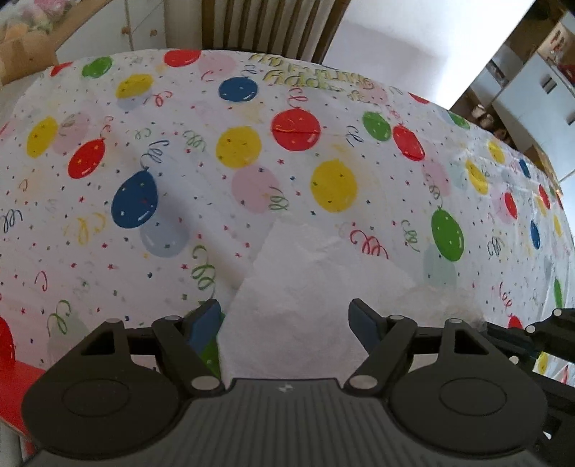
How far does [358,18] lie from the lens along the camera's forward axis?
666 millimetres

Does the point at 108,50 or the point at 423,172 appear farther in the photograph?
the point at 108,50

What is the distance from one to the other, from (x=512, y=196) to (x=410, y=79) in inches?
35.35

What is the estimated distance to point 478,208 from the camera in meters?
0.249

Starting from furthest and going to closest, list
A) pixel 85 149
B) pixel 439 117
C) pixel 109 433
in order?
1. pixel 439 117
2. pixel 85 149
3. pixel 109 433

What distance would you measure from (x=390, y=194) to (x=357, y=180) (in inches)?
1.29

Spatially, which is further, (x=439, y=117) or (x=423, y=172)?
(x=439, y=117)

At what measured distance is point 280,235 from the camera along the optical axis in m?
0.185

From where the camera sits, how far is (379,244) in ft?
0.660

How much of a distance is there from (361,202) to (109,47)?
574 millimetres

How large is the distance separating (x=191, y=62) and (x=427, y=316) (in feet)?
1.092

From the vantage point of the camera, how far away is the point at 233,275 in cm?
16.9

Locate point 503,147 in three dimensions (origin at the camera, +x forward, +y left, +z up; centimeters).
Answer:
(32.4, -36.9, 15.6)

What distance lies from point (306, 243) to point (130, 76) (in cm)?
25.4

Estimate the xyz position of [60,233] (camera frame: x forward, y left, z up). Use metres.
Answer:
(0.151, 0.170, 0.005)

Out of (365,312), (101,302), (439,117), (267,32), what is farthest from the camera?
(267,32)

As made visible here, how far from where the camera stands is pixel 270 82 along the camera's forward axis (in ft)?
0.799

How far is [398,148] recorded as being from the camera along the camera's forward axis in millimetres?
246

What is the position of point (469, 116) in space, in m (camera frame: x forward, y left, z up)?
(1.749, -1.593, 1.070)

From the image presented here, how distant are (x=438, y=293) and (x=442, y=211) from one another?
8.7 cm

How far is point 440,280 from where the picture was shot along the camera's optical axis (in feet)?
0.667

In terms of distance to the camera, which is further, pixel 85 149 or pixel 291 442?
pixel 85 149

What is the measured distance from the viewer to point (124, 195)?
0.172 metres
